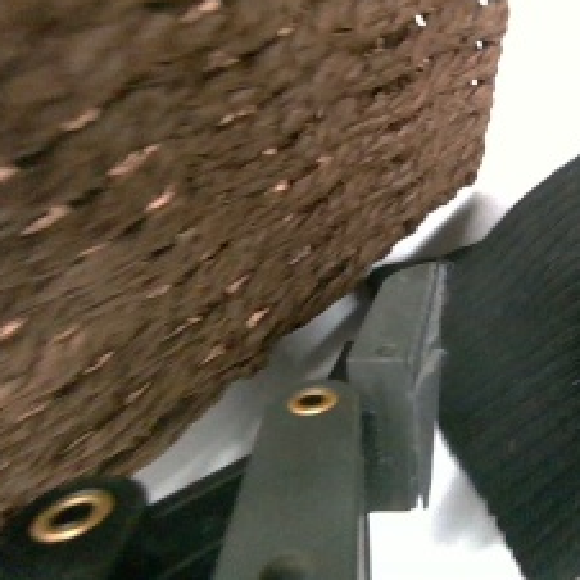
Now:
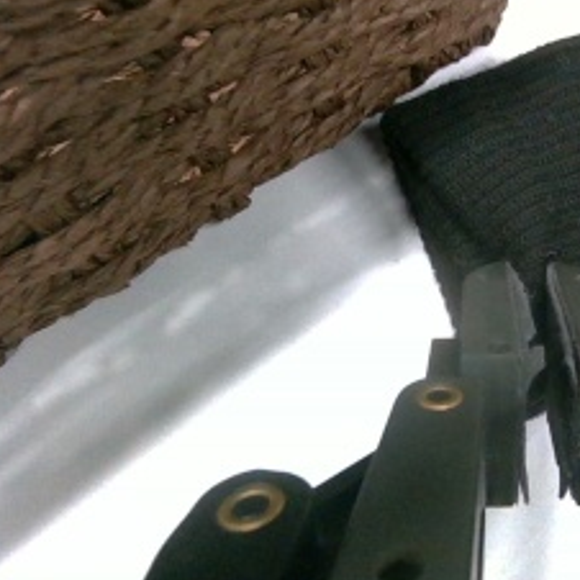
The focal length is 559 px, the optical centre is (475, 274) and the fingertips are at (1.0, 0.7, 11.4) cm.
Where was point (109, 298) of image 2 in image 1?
[150, 463]
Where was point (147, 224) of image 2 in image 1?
[180, 400]
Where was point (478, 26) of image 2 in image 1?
[461, 174]
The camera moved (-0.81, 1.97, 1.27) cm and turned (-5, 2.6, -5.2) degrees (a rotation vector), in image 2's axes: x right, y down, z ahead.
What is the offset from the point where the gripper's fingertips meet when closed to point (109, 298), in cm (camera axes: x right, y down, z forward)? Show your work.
Match in image 1: (150, 463)
Lens distortion: small
With the camera's turn undone = (150, 463) rotated by (5, -2.6, 5.2) degrees = (109, 383)
Shift in y = 383 - 298 = 85 px
Pixels from centre = 383 - 274 = 109 px
Depth = (focal length · move down - pixels from centre · move ahead) / shift = (559 · 1.97 - 109 · 1.27) / 85 = (1101.23 - 138.43) / 85 = 962.8 / 85 = 11.3 cm
Right of the camera = (x - centre x) · depth / focal length = (109 - 475) · 11.3 / 559 = -7.4 cm
Down from the camera = (y - centre y) · depth / focal length = (298 - 274) · 11.3 / 559 = 0.5 cm
Offset = (right, down, depth) - fingertips = (-7.4, 0.5, 11.3) - (1.0, 0.7, 11.4) = (-8.4, -0.2, -0.1) cm
Is that point where the fingertips would close? no
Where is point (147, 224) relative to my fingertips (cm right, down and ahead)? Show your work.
Match in image 1: (180, 400)
Lens distortion: small
With the camera's turn undone = (180, 400) rotated by (5, -2.6, 5.2) degrees = (143, 324)
Shift in y = 324 - 224 = 100 px
Pixels from centre = 324 - 274 = 50 px
Depth = (focal length · move down - pixels from centre · move ahead) / shift = (559 · 1.97 - 50 · 1.27) / 100 = (1101.23 - 63.5) / 100 = 1037.73 / 100 = 10.4 cm
Right of the camera = (x - centre x) · depth / focal length = (147 - 475) · 10.4 / 559 = -6.1 cm
Down from the camera = (y - centre y) · depth / focal length = (224 - 274) · 10.4 / 559 = -0.9 cm
Offset = (right, down, depth) - fingertips = (-6.1, -0.9, 10.4) - (1.0, 0.7, 11.4) = (-7.1, -1.6, -1.0) cm
Is that point where the fingertips would close? no
